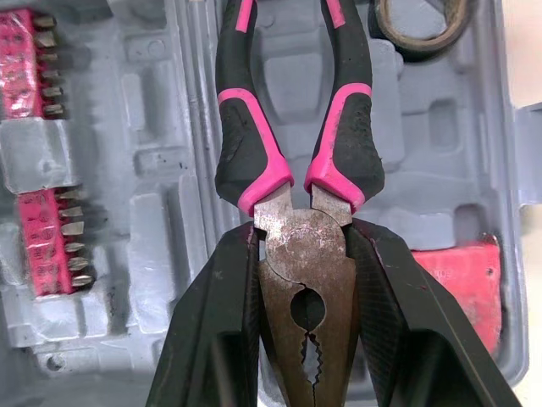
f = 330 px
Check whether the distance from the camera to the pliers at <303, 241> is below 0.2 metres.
Yes
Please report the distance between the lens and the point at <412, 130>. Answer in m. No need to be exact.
0.15
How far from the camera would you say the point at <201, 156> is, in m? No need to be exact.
0.14
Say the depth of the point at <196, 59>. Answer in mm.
138
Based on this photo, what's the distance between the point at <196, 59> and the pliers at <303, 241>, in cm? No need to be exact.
10
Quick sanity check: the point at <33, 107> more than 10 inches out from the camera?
No
